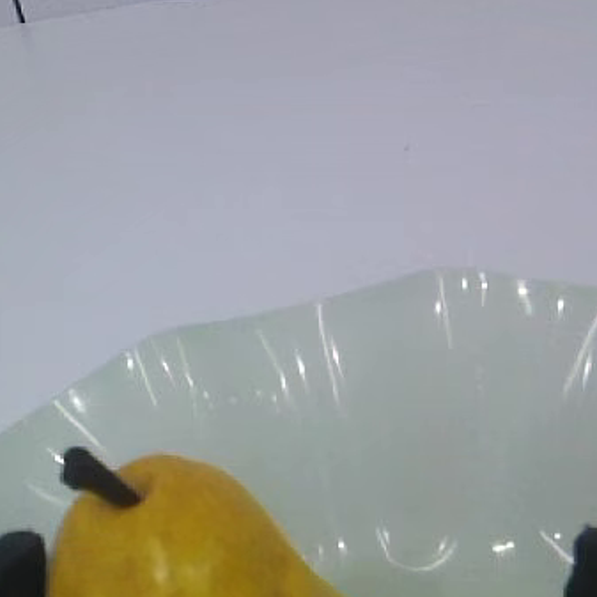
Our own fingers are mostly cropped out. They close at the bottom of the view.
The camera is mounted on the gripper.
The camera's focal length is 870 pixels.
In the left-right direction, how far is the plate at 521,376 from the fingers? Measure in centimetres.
5.3 to the right
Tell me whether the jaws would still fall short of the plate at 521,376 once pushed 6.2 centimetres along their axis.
Yep
